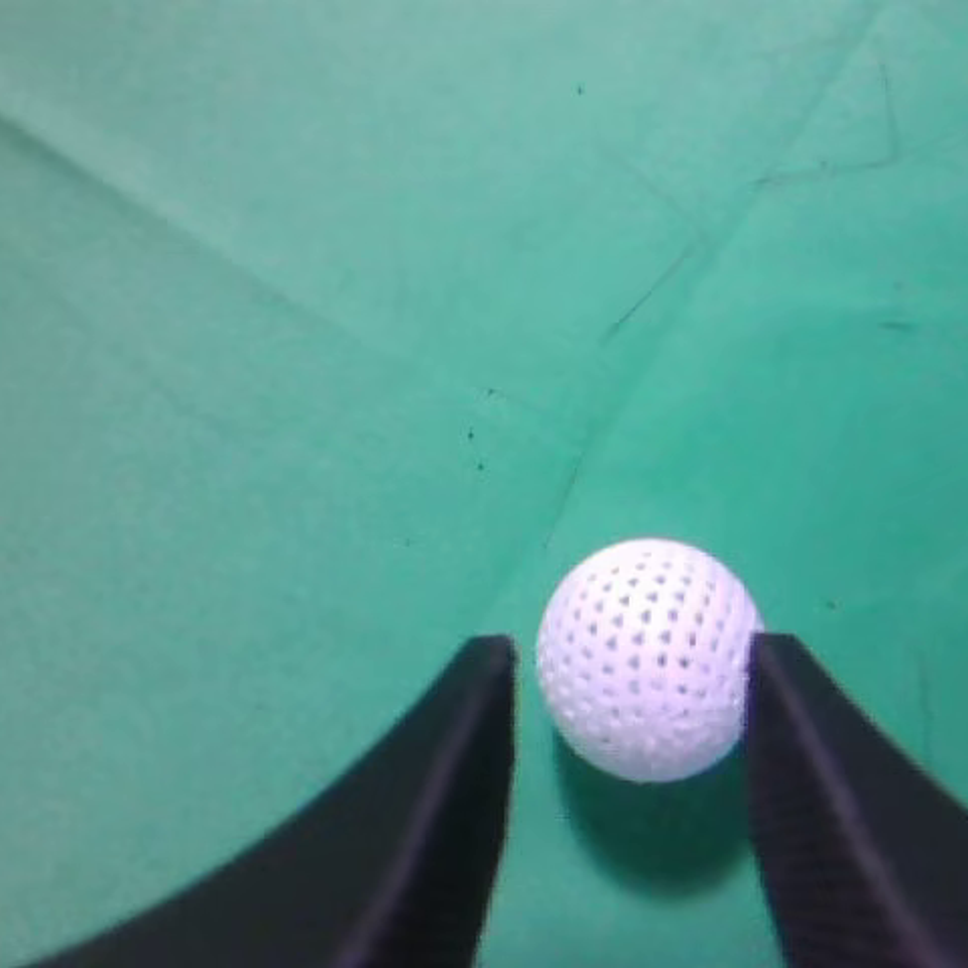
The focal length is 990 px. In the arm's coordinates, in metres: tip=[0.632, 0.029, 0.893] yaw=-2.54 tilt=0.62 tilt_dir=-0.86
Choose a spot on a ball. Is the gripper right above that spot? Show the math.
Ball: at (648, 630)
Where the gripper would land: (652, 708)
Offset right in the picture ≈ -0.002 m
Offset up in the picture ≈ 0.012 m
Picture right, in the arm's axes = (cos(yaw), sin(yaw)) = (cos(-2.54), sin(-2.54)) = (-0.824, -0.566)
Picture up, in the arm's axes = (-sin(yaw), cos(yaw)) = (0.566, -0.824)
Move = offset right × picture right + offset up × picture up = -0.002 × (-0.824, -0.566) + 0.012 × (0.566, -0.824) = (0.008, -0.009) m
Goal = tip + move = (0.632, 0.029) + (0.008, -0.009) = (0.640, 0.020) m
Distance to move = √(0.008² + (-0.009)²) = 0.012 m
Lined up (within 0.02 m)? 0.012 < 0.02, so yes
